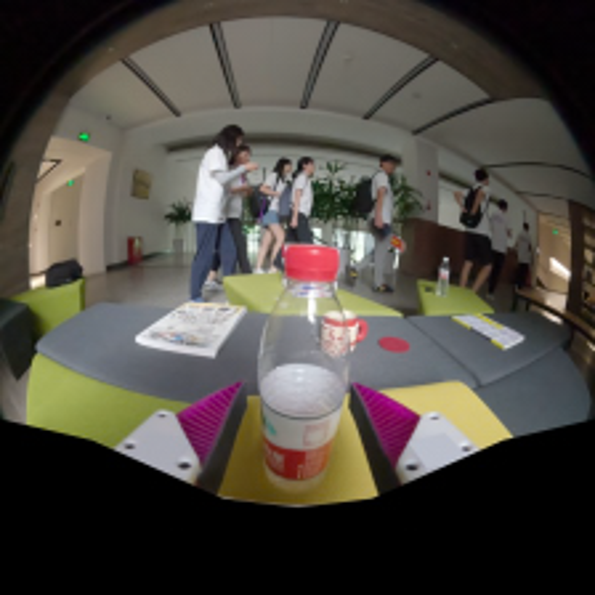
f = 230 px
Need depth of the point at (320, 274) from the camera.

It's about 5.1in away.

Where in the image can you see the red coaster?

(394, 343)

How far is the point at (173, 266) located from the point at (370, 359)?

approx 169.7in

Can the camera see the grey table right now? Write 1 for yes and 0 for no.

1

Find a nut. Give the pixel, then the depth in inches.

I can't spot any nut.

